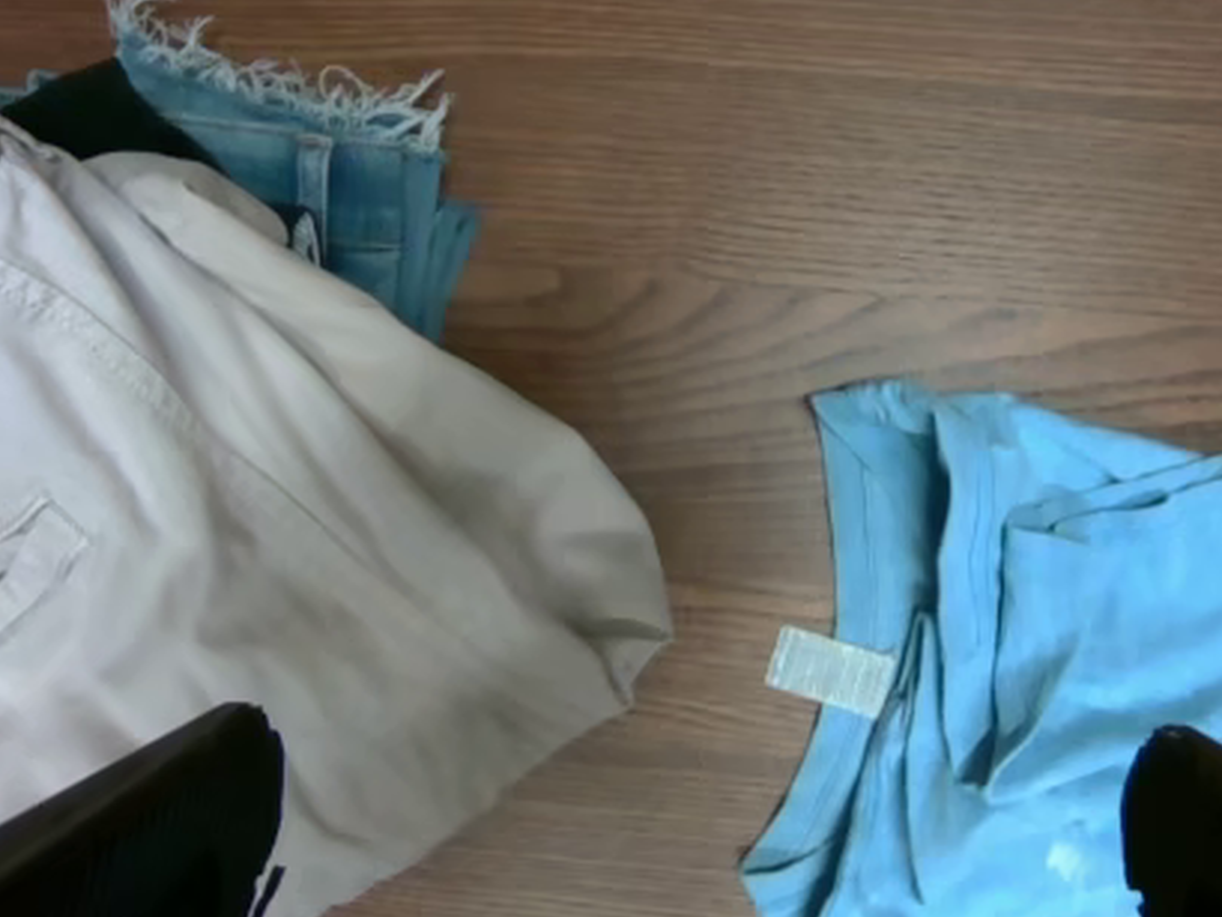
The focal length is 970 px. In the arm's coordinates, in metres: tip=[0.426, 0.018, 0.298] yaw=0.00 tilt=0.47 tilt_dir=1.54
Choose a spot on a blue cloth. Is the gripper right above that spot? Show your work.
Blue cloth: at (1109, 583)
Going straight down, the gripper lands at: (695, 513)
Gap right in the picture: about 0.168 m
Gap up in the picture: about -0.027 m
Picture right, in the arm's axes = (cos(yaw), sin(yaw)) = (cos(0.00), sin(0.00)) = (1.000, 0.000)
Picture up, in the arm's axes = (-sin(yaw), cos(yaw)) = (0.000, 1.000)
Move = gap right * picture right + gap up * picture up = 0.168 * (1.000, 0.000) + (-0.027) * (0.000, 1.000) = (0.168, -0.027) m
New position = tip + move = (0.426, 0.018) + (0.168, -0.027) = (0.594, -0.009) m
Distance to move = sqrt(0.168^2 + (-0.027)^2) = 0.170 m
Lined up (within 0.02 m)? 0.170 >= 0.02, so no
